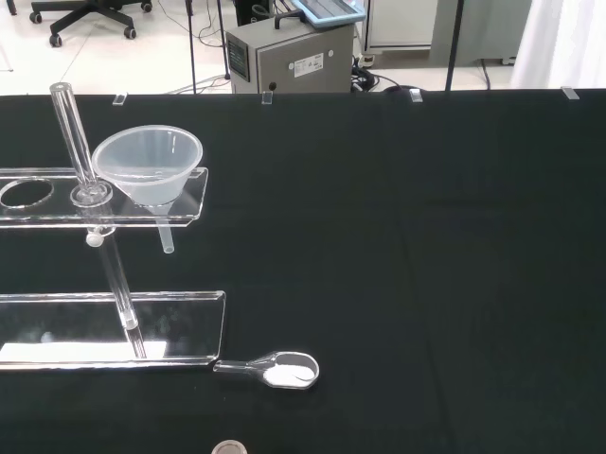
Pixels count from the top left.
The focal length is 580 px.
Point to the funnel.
x=148, y=165
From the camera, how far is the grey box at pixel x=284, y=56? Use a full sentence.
The scene depth at the grey box at pixel x=284, y=56 is 177.4cm.
